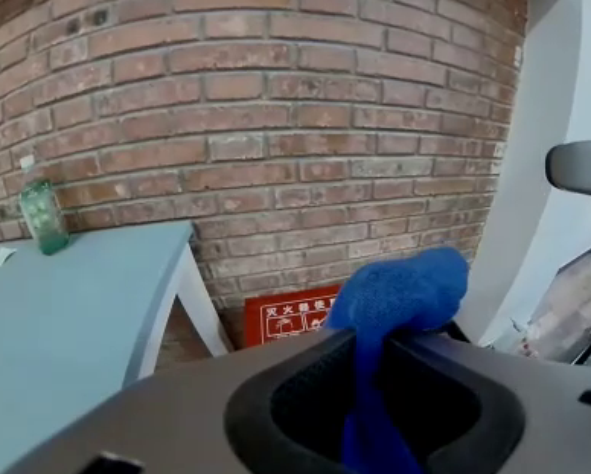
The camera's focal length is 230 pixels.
Input: How far away from the viewer does the cloth at (398,290) sit?
1) 4 inches 2) 2 inches
Output: 1
Input: Could you estimate how far the surface at (390,223) is from the camera?
1) 15 inches 2) 24 inches 3) 40 inches
Output: 2
Input: For my depth test, please say which of the surface at (573,206) and the surface at (492,40) is the farther object.
1) the surface at (573,206) 2) the surface at (492,40)
Output: 1
Input: How far is the surface at (561,255) from the cloth at (398,290)?
1) 46 inches 2) 91 inches 3) 179 inches
Output: 1
Input: please estimate depth for the surface at (395,215)
1) 49 inches 2) 102 inches 3) 24 inches 4) 12 inches
Output: 3
Input: For this image, is the camera closer to the surface at (421,29) or not, when compared with the surface at (561,255)?
1) Yes 2) No
Output: 1
